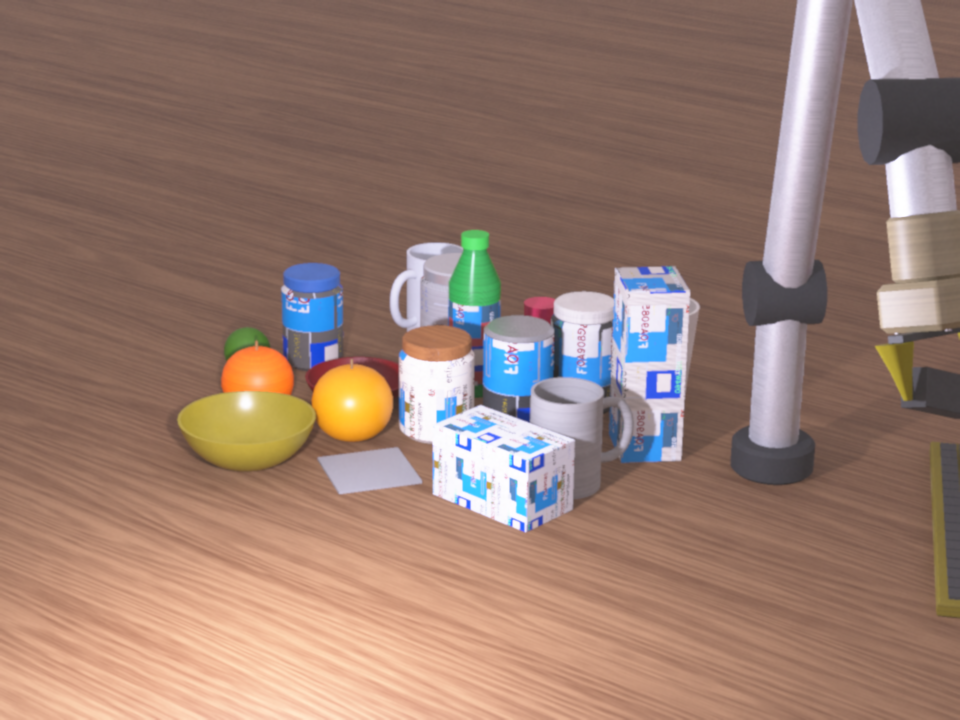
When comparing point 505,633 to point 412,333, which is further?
point 412,333

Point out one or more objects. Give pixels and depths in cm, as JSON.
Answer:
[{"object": "mug", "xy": [580, 424], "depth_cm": 196.6}, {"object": "tile", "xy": [369, 470], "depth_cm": 204.5}]

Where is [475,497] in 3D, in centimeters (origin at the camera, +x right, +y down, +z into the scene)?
(-0.4, 13.3, 195.9)

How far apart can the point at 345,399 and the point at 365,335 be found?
34.0cm

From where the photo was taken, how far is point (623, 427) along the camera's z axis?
6.758 feet

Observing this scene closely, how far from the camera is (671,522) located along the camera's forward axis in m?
1.949

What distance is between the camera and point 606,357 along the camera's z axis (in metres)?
2.160

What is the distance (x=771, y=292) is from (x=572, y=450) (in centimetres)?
24.7

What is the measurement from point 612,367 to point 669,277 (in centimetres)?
12.2

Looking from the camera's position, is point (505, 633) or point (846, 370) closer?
point (505, 633)

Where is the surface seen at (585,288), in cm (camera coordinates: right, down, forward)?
(13.4, -9.1, 256.8)

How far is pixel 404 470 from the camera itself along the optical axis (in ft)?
6.712

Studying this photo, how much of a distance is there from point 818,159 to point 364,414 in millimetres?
532

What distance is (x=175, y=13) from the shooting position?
4.064 meters

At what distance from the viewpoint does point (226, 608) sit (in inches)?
70.08

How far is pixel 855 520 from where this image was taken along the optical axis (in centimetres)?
195.8

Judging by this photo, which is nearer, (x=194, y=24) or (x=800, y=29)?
(x=800, y=29)

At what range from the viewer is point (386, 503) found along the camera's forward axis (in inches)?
77.97
